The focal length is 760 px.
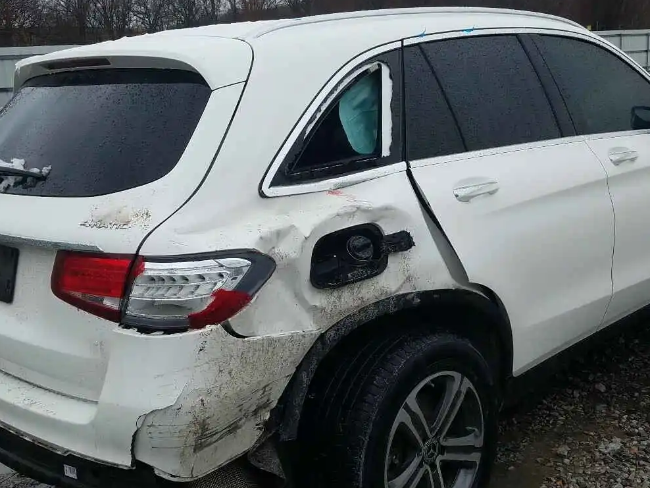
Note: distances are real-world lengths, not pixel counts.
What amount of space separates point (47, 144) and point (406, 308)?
1246 mm

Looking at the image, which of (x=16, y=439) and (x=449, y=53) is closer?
(x=16, y=439)

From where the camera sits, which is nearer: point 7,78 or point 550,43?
point 550,43

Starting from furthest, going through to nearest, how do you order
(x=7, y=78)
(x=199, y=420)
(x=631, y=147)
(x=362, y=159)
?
1. (x=7, y=78)
2. (x=631, y=147)
3. (x=362, y=159)
4. (x=199, y=420)

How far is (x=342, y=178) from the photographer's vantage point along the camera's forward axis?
2.28 m

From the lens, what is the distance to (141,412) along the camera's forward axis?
6.24ft

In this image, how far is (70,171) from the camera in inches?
88.7

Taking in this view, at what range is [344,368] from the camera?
7.44 feet

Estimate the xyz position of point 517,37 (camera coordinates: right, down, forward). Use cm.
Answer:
(79, -84, 314)

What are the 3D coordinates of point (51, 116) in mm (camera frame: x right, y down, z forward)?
(-905, -422, 2513)

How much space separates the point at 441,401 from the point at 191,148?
3.80 feet

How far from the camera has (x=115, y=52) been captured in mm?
2447

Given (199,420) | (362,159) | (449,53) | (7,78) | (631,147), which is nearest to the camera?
(199,420)

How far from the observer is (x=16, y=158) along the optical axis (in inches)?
97.2

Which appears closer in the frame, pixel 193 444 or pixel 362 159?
pixel 193 444

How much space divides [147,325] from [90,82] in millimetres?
1004

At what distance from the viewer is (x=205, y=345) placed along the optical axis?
1.91 m

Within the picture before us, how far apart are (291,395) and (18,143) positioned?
1.27 meters

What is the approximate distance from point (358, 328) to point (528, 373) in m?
0.96

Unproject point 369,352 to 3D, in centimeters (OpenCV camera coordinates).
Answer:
(13, 33, 230)

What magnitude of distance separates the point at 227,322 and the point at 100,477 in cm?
57

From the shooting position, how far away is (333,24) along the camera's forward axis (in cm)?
259

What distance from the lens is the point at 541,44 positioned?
323 centimetres
